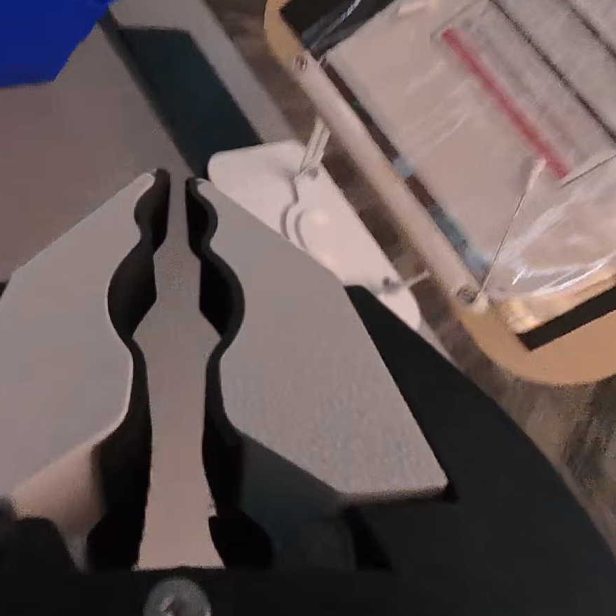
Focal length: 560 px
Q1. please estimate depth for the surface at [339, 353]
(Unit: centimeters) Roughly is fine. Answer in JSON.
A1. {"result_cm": 9}

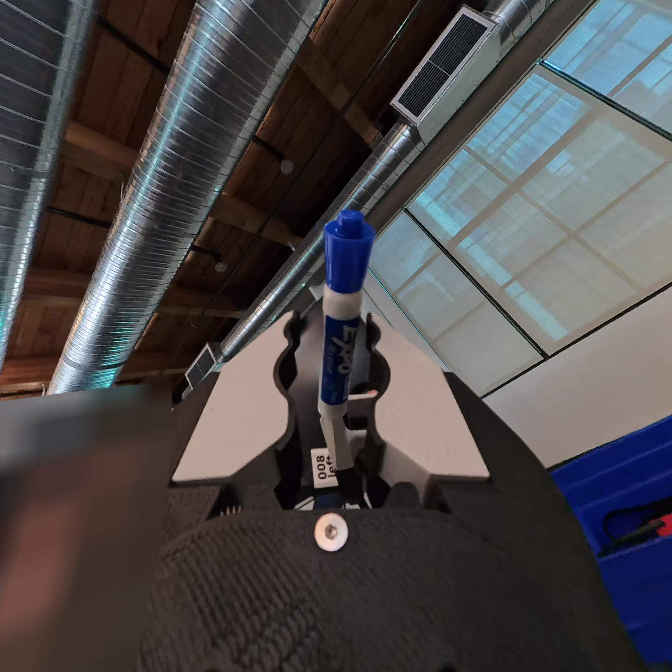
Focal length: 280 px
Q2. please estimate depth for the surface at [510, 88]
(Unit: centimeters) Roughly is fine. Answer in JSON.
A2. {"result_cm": 246}

